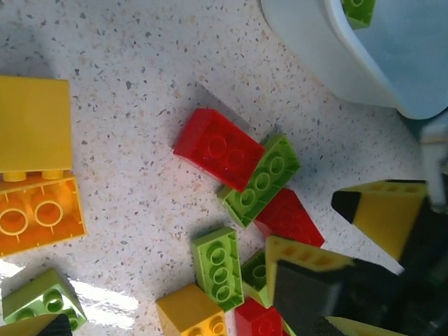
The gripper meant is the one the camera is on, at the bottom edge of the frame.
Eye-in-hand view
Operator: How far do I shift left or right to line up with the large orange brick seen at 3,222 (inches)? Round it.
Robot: 3 in left
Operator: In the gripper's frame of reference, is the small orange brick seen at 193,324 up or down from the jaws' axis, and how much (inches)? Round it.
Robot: 3 in down
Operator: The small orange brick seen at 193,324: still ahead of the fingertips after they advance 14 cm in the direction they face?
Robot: no
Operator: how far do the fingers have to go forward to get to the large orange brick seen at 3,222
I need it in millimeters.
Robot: 66 mm
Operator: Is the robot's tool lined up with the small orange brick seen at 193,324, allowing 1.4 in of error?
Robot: no
